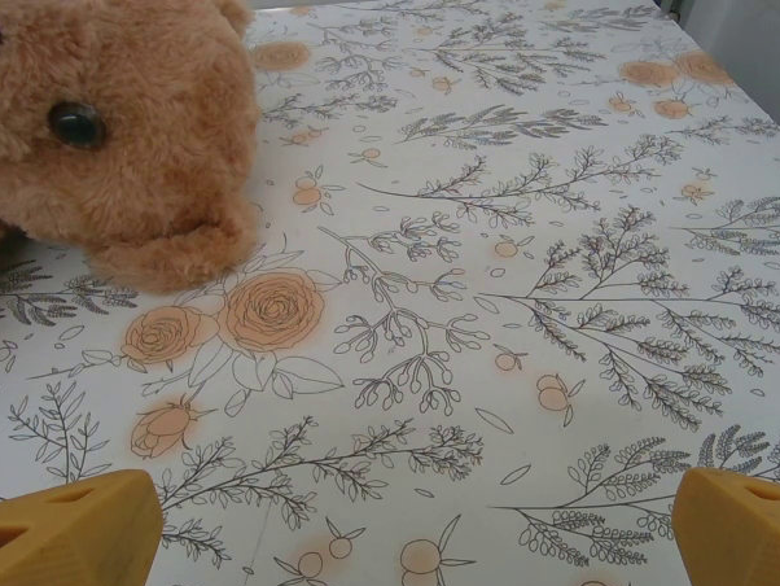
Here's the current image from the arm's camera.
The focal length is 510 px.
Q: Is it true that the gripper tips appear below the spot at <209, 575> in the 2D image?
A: No.
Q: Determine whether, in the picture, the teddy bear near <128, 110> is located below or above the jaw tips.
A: In the picture, the teddy bear near <128, 110> is above the jaw tips.
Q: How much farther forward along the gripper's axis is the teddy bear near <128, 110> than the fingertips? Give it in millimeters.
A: Along where the gripper points, the separation between its tips and the teddy bear near <128, 110> is 109 millimeters.
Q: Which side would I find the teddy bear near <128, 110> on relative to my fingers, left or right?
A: To center on the teddy bear near <128, 110>, the arm must translate left.
